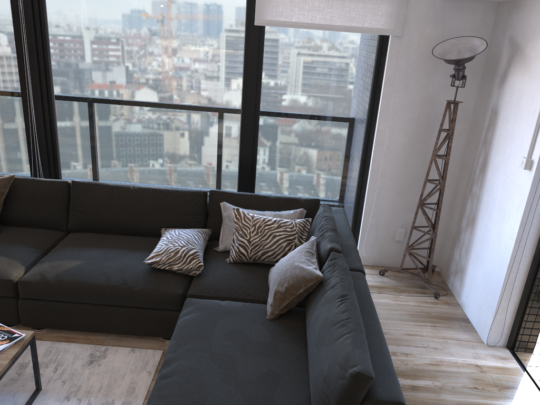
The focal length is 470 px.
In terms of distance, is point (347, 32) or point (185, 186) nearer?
point (347, 32)

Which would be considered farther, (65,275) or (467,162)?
(467,162)

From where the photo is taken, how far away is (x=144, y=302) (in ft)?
8.72

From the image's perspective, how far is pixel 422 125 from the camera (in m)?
3.47

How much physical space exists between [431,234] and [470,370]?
1.03 meters

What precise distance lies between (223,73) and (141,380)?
2.19m

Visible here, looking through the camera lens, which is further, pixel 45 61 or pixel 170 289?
pixel 45 61

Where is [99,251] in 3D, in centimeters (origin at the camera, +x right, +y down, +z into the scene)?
(-109, 26, 298)

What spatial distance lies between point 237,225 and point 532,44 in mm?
2033

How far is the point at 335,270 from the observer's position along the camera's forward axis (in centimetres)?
234

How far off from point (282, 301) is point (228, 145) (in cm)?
163

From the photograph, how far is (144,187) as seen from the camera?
327 centimetres

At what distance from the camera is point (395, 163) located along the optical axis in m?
3.58

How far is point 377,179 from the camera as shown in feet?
11.9

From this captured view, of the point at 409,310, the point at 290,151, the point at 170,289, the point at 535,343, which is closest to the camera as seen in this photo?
the point at 170,289

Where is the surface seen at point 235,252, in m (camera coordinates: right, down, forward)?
(-0.22, 0.27, 2.92)

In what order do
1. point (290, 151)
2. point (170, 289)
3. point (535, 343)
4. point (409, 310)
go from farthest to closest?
point (290, 151) → point (409, 310) → point (535, 343) → point (170, 289)

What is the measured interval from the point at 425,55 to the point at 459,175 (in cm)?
95

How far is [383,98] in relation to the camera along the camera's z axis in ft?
11.2

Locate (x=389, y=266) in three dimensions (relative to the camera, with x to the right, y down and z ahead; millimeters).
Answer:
(996, 470, 3898)

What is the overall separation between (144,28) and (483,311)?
3.04 meters

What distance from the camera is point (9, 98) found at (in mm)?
3589

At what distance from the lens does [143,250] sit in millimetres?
3035
